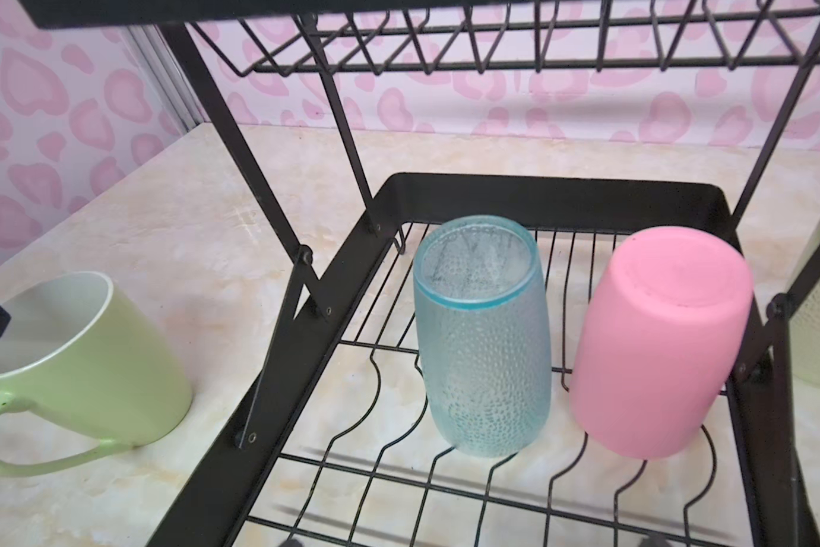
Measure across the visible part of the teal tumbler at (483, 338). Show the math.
Physical size ≈ 12.8 cm
Edges: (470, 216), (497, 457)
Size in the image = √((497 - 470)² + (457 - 216)²) = 243 px
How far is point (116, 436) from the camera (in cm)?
27.9
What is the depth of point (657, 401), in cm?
19.2
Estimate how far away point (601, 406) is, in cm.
21.9
